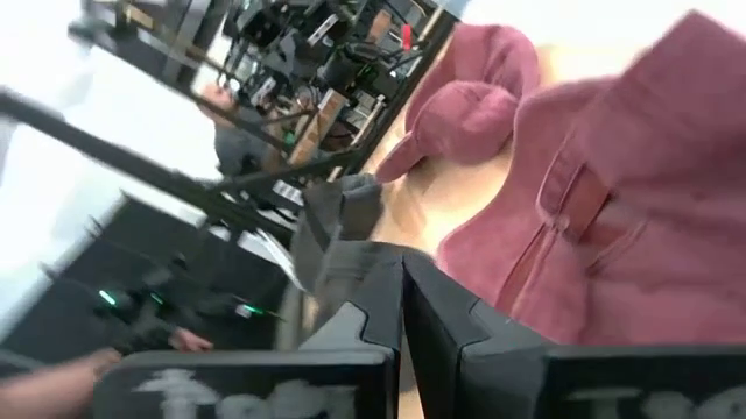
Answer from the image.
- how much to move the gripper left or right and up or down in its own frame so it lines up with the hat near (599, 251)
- right: 0.122 meters, down: 0.045 meters
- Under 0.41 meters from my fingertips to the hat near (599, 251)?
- yes
